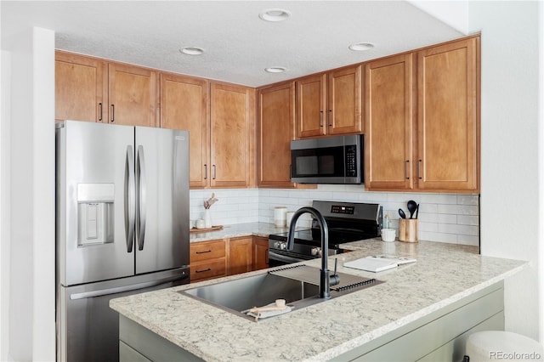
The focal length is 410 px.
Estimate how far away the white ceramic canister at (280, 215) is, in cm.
418.8
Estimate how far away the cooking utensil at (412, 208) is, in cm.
315.6
